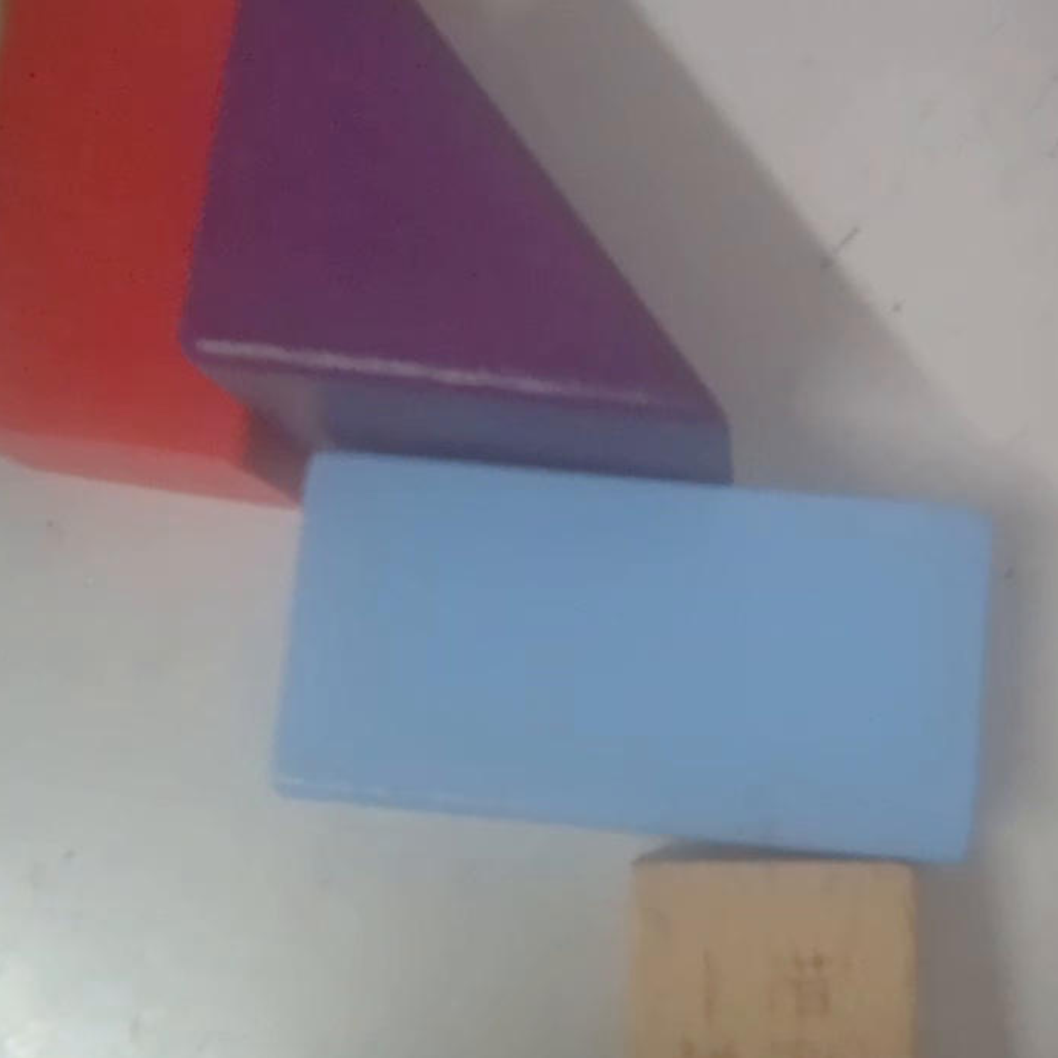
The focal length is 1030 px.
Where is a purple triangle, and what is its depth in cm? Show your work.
Pixel: (413, 307)
Opposite edges: (207, 374), (518, 140)
Apparent size = √((518 - 207)² + (374 - 140)²) = 389 px
True size ≈ 3.0 cm
Depth = focal length · true size / apparent size = 1030 · 3.0 / 389 = 7.9 cm
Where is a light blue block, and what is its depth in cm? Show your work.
Pixel: (608, 653)
Opposite edges: (293, 627), (982, 688)
Apparent size = √((982 - 293)² + (688 - 627)²) = 692 px
True size ≈ 5.8 cm
Depth = focal length · true size / apparent size = 1030 · 5.8 / 692 = 8.6 cm
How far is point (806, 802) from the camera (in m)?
0.085
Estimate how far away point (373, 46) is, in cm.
8.4
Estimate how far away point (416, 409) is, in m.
0.082
